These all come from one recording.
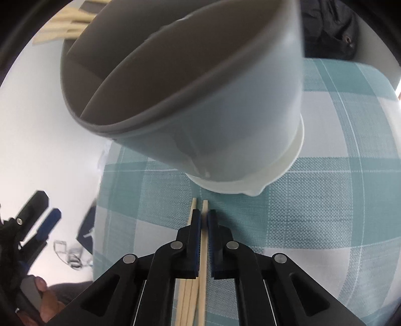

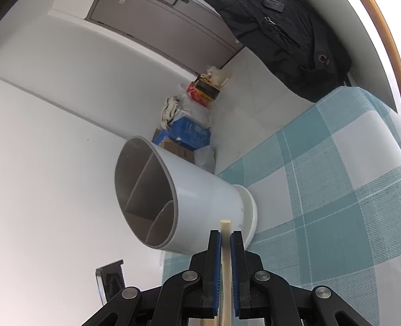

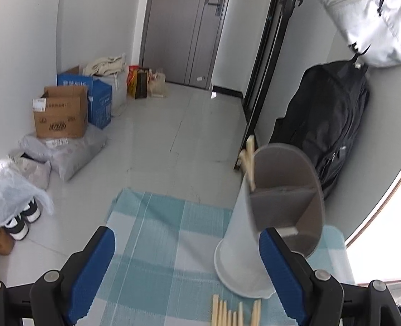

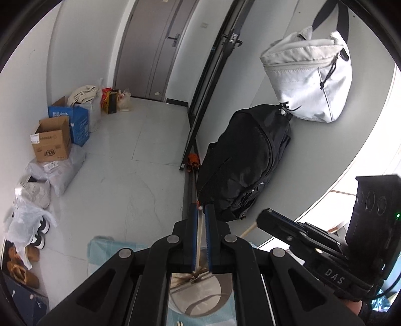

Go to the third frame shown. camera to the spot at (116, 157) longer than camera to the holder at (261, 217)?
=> yes
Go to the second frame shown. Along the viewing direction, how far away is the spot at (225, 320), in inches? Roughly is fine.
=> Looking through the camera, the spot at (225, 320) is about 7 in away.
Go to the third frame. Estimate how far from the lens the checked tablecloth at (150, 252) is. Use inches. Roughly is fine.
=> The camera is separated from the checked tablecloth at (150, 252) by 11 in.
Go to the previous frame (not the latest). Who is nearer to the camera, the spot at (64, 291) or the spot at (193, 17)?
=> Measured from the camera, the closer of the spot at (64, 291) and the spot at (193, 17) is the spot at (64, 291).
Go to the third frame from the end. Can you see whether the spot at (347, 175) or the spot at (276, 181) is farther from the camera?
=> Comparing the spot at (276, 181) and the spot at (347, 175), the more distant object is the spot at (276, 181).
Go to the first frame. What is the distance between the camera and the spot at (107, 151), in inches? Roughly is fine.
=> The range from the camera to the spot at (107, 151) is 29 in.
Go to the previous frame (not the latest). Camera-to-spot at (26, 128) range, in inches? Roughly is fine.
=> Relative to the camera, the spot at (26, 128) sits at a depth of 34 in.
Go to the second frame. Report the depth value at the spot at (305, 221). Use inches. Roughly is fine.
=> Seen from the camera, the spot at (305, 221) lies at a depth of 7 in.
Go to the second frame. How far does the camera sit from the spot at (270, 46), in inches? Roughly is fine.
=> In camera coordinates, the spot at (270, 46) has a depth of 12 in.
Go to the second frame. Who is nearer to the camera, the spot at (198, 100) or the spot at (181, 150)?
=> Between the spot at (198, 100) and the spot at (181, 150), the one closer to the camera is the spot at (181, 150).
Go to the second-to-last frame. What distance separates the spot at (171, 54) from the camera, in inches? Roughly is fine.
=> In camera coordinates, the spot at (171, 54) has a depth of 89 in.
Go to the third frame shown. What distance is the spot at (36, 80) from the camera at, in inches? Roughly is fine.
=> The spot at (36, 80) appears at a camera distance of 33 in.
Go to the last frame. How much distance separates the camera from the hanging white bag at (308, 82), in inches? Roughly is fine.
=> The hanging white bag at (308, 82) is at a depth of 9 in.
